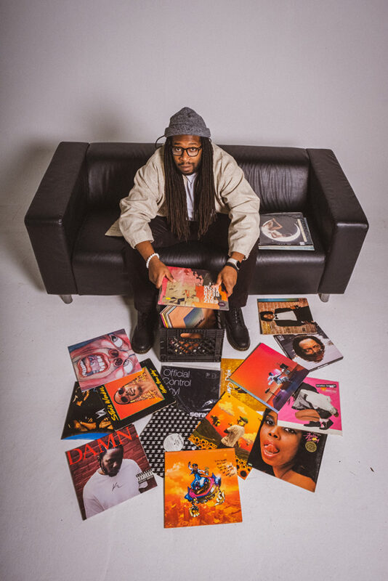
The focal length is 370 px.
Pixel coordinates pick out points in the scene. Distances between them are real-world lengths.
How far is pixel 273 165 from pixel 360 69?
701 millimetres

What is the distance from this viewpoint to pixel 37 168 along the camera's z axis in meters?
2.41

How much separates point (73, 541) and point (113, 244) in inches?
47.9

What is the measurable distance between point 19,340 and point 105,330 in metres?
0.42

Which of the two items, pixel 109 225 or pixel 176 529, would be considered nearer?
pixel 176 529

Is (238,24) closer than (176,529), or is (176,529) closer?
(176,529)

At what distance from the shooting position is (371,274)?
221 centimetres

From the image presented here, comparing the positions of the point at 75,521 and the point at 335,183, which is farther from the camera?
the point at 335,183

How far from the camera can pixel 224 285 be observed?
5.20ft

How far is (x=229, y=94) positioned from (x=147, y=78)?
472 millimetres

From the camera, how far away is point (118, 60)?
6.47 ft

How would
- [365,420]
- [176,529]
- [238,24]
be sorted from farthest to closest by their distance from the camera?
1. [238,24]
2. [365,420]
3. [176,529]

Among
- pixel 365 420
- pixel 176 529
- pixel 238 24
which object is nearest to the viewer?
pixel 176 529

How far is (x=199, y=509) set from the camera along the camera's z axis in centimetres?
130

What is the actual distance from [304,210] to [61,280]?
1.41 meters

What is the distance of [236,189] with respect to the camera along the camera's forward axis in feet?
5.41

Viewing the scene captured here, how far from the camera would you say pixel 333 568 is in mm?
1209

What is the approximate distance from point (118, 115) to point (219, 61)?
644mm

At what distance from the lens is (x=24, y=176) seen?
245 cm

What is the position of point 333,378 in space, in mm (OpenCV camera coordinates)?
(649, 410, 1694)

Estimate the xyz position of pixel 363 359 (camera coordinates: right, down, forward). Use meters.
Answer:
(0.83, 0.34, 1.78)

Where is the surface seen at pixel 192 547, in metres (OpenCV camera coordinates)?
(-0.01, 0.87, 1.23)

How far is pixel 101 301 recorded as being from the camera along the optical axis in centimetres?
201
